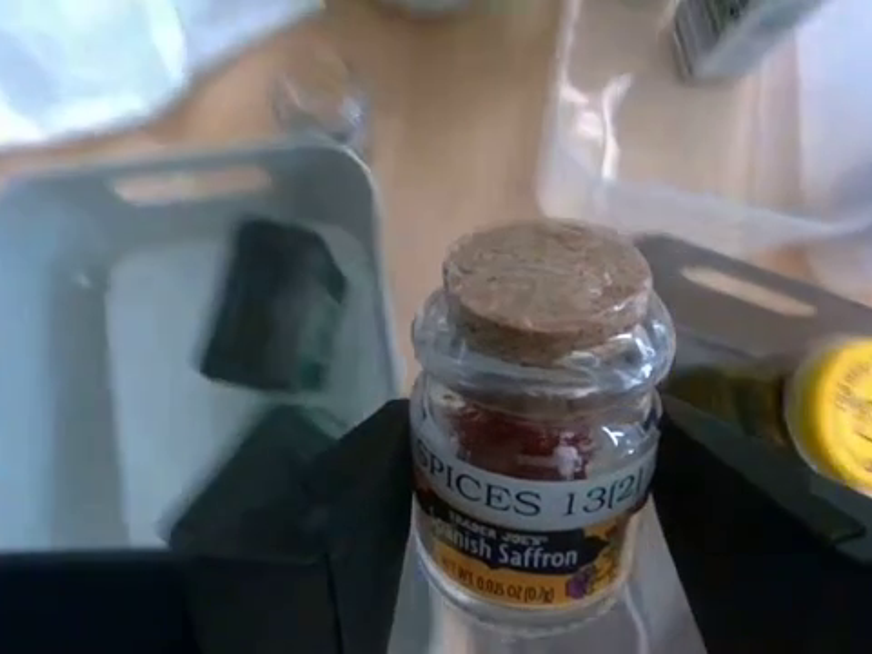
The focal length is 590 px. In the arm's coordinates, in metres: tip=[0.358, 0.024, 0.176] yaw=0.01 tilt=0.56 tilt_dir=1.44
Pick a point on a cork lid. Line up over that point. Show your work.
Cork lid: at (545, 291)
Where the gripper would land: (526, 427)
Offset right in the picture ≈ -0.003 m
Offset up in the picture ≈ 0.018 m
Picture right, in the arm's axes = (cos(yaw), sin(yaw)) = (cos(0.01), sin(0.01)) = (1.000, 0.010)
Picture up, in the arm's axes = (-sin(yaw), cos(yaw)) = (-0.010, 1.000)
Move = offset right × picture right + offset up × picture up = -0.003 × (1.000, 0.010) + 0.018 × (-0.010, 1.000) = (-0.003, 0.018) m
Target = tip + move = (0.358, 0.024) + (-0.003, 0.018) = (0.355, 0.042) m
Length of the move = √((-0.003)² + 0.018²) = 0.018 m
Lined up before moving (within 0.02 m)? 0.018 < 0.02, so yes
